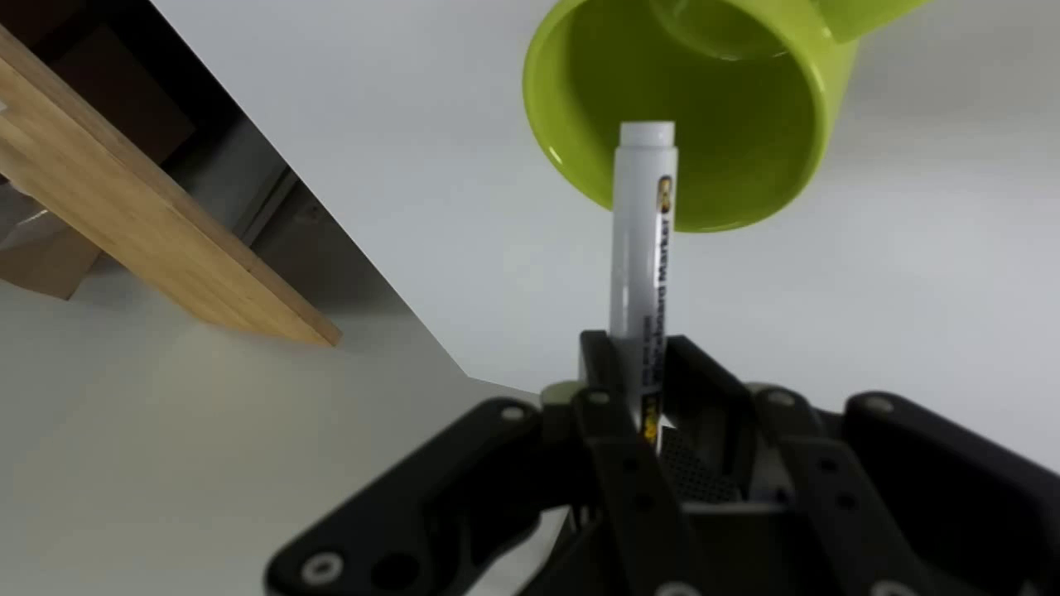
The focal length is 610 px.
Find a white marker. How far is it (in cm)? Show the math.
Location: (642, 215)
Edges: (610, 283), (666, 287)
Apparent span = sqrt((666 - 610)**2 + (287 - 283)**2) = 56 px
Actual span ~ 1.4 cm
Depth = focal length * actual span / apparent span = 610 * 1.4 / 56 = 15.2 cm
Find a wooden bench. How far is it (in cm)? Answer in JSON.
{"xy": [166, 215], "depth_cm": 88.7}
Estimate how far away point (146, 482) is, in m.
1.100
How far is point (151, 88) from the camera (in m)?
1.479
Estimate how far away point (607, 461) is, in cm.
10.0
